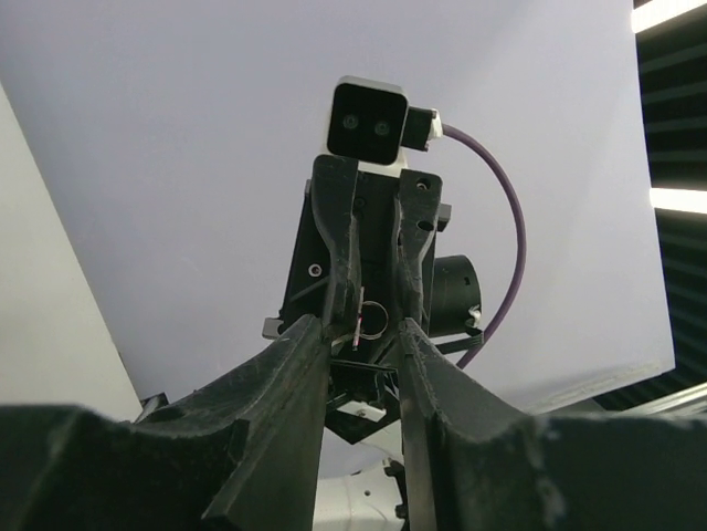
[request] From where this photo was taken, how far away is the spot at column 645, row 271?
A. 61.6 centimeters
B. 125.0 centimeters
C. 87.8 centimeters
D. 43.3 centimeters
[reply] C
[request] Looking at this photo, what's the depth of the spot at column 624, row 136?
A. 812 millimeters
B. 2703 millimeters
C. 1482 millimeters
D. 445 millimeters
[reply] A
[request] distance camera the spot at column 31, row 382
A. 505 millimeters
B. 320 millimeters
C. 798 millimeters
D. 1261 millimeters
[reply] A
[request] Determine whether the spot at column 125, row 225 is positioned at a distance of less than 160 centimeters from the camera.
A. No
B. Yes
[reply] B
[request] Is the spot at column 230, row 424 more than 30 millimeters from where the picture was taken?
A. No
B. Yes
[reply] B
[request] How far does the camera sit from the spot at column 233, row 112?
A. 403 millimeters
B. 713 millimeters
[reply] B
